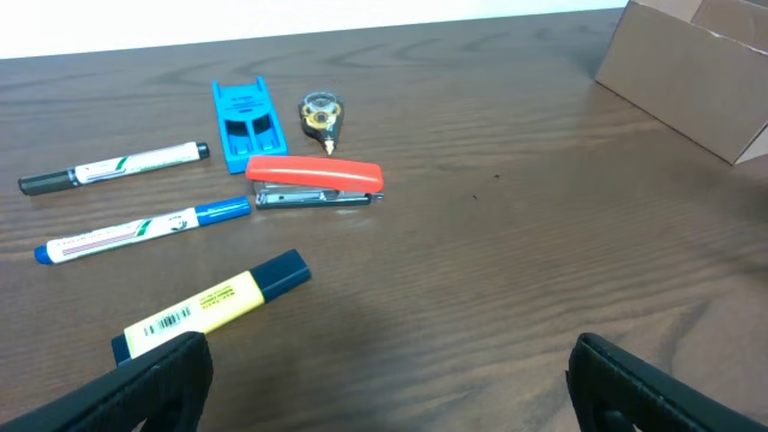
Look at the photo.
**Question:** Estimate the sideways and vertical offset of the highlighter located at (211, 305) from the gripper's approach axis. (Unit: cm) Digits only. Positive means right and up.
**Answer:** -10.5, -7.9

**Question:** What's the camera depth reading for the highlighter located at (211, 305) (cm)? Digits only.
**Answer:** 23.4

